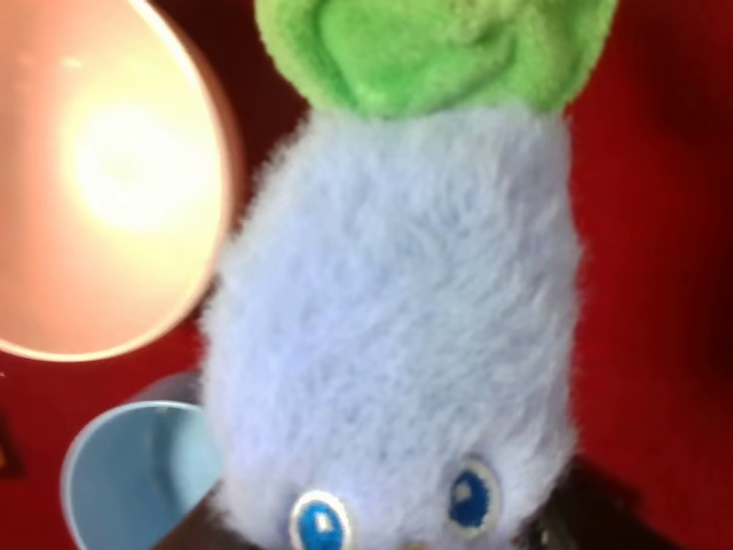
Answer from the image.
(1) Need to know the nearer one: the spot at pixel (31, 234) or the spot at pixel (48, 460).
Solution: spot at pixel (31, 234)
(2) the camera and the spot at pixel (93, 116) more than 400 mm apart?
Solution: No
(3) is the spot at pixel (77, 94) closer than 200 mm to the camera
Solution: No
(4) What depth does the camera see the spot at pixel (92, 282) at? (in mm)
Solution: 307
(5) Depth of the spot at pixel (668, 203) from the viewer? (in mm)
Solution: 278
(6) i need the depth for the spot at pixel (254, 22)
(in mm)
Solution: 287
